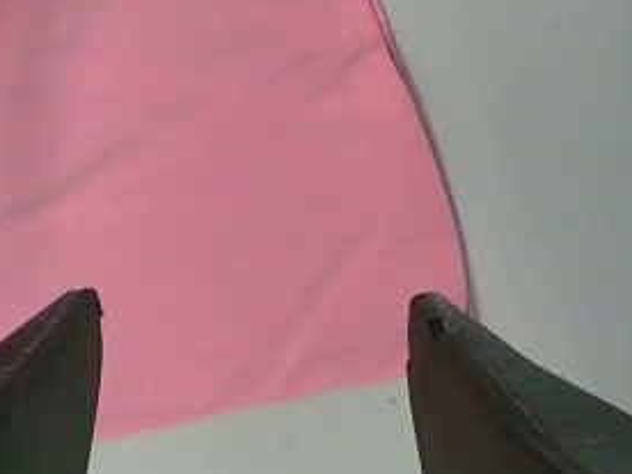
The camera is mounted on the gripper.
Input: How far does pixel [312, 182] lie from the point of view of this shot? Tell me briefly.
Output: 38.4 cm from the camera.
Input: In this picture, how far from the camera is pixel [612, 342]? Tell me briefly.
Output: Depth: 31.9 cm.
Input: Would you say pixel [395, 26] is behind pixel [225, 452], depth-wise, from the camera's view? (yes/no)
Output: No
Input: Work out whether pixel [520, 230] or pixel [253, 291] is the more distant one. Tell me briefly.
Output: It's pixel [253, 291].
